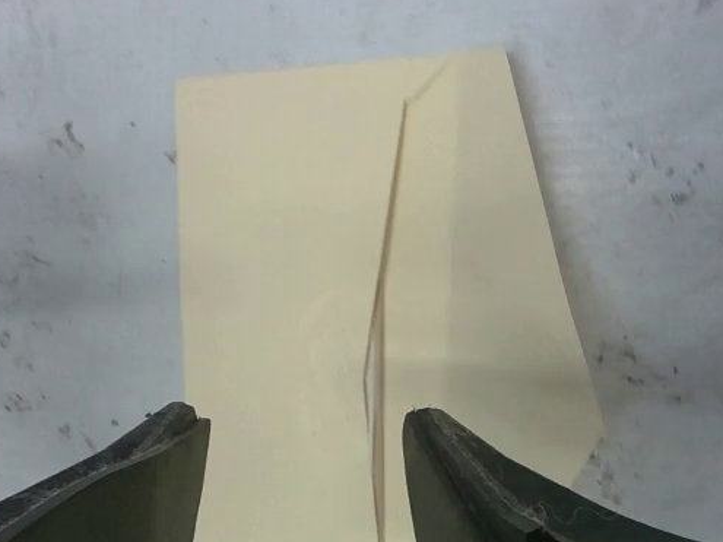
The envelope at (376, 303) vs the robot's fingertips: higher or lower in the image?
higher
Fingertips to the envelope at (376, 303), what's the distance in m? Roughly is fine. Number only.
0.09
